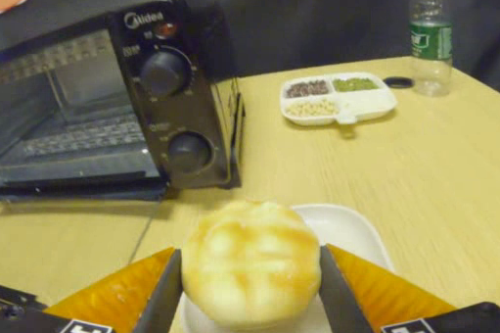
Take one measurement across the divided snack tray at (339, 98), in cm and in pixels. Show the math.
Physical size: about 17.3 cm
Opposite edges: (279, 102), (395, 95)
Apparent size = sqrt((395 - 279)^2 + (102 - 95)^2) = 116 px
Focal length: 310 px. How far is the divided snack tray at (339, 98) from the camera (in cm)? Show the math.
Distance = focal length * physical size / apparent size = 310 * 17.3 / 116 = 46.2 cm
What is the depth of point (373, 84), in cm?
46.7
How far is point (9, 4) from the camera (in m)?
0.623
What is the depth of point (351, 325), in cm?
8.0
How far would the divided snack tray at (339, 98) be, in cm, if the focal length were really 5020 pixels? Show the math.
Distance = focal length * physical size / apparent size = 5020 * 17.3 / 116 = 748.7 cm
